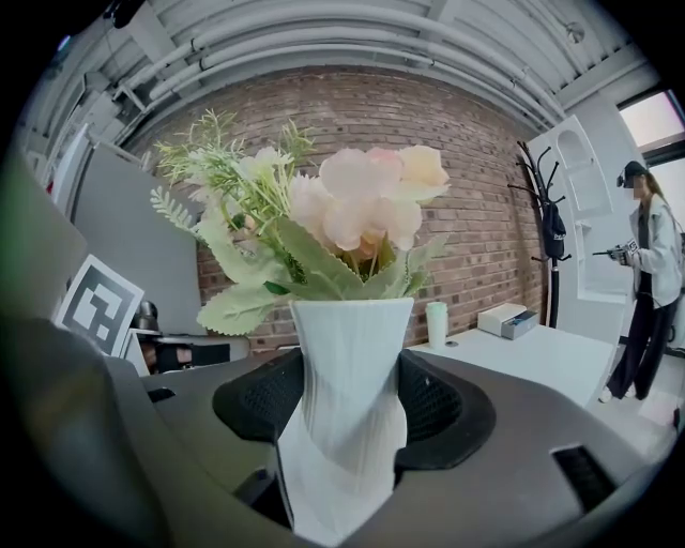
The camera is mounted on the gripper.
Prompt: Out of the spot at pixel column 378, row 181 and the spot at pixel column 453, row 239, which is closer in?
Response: spot at pixel column 378, row 181

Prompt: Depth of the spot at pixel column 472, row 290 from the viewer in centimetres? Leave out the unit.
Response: 69.8

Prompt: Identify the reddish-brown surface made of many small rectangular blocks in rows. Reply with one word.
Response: Wall

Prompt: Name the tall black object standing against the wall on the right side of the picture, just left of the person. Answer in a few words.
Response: A coat rack

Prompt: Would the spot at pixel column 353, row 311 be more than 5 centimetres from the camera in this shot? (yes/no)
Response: Yes

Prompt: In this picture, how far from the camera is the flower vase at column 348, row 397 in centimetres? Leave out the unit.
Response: 7.5

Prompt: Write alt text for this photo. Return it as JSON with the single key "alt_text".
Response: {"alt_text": "Fisheye view of a white vase of pale artificial-looking flowers between black gripper fingers, with a brick wall, a white table and a standing person behind."}

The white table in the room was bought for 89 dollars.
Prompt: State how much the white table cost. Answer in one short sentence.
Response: The white table cost 89 dollars.

